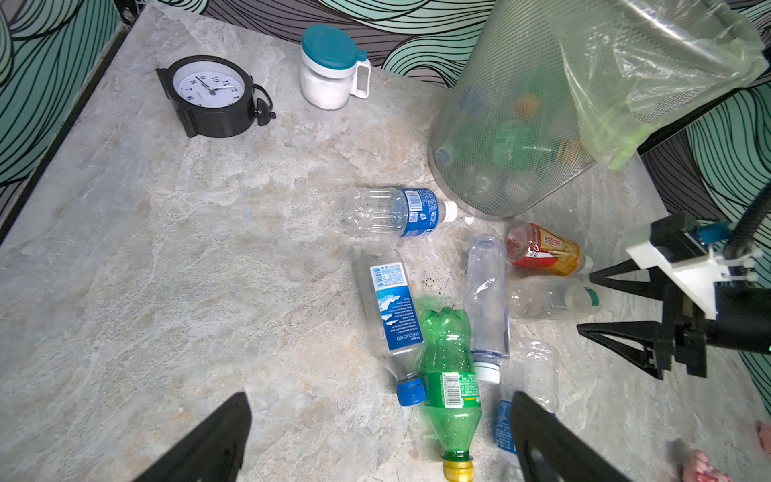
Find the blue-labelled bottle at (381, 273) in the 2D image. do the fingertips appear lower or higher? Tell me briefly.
In the 2D image, the fingertips appear lower than the blue-labelled bottle at (381, 273).
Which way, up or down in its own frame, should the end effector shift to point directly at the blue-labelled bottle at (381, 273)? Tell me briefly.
Move the gripper down.
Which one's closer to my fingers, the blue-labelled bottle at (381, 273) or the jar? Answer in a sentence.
Given the blue-labelled bottle at (381, 273) and the jar, the closer one to the gripper is the blue-labelled bottle.
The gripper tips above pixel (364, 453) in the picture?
Yes.
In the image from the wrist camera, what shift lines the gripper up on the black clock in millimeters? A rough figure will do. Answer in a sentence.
In the wrist camera view, aligning the jaws with the black clock takes a move of 227 mm left and 104 mm up.
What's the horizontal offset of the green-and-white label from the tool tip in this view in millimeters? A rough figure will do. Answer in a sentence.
The left/right displacement of the green-and-white label relative to the tool tip is 76 mm right.
